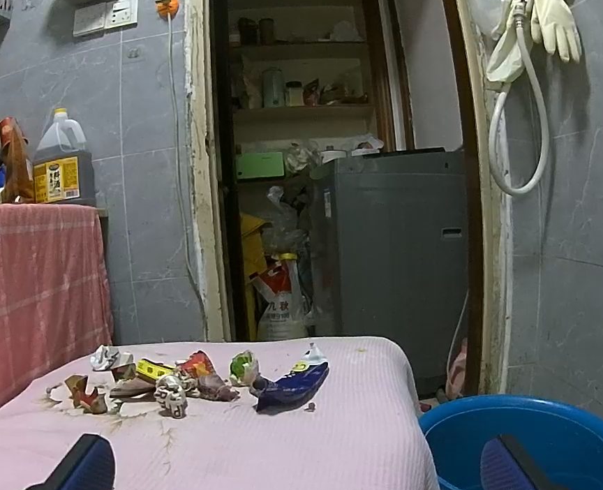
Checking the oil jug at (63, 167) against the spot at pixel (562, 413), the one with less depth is the spot at pixel (562, 413).
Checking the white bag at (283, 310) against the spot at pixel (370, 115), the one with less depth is the white bag at (283, 310).
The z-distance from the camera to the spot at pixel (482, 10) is 89.5 centimetres.
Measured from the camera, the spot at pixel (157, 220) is 93.9 centimetres away.
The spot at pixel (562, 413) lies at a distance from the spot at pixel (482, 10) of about 92.7 centimetres.
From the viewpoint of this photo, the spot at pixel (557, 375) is 90.1 centimetres away.
